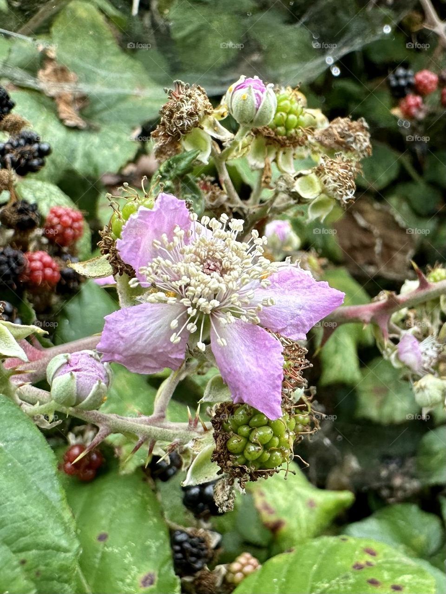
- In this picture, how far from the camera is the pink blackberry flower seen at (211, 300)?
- 98 millimeters
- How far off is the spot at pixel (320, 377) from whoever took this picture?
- 154 millimeters
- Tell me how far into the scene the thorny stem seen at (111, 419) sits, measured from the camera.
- 104 millimeters
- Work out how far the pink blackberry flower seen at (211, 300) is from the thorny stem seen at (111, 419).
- 20 millimeters
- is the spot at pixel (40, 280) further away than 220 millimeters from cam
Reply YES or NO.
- NO
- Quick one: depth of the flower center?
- 99 millimeters
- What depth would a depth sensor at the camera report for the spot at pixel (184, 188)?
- 114 millimeters
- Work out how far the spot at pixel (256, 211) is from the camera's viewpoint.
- 122 millimeters
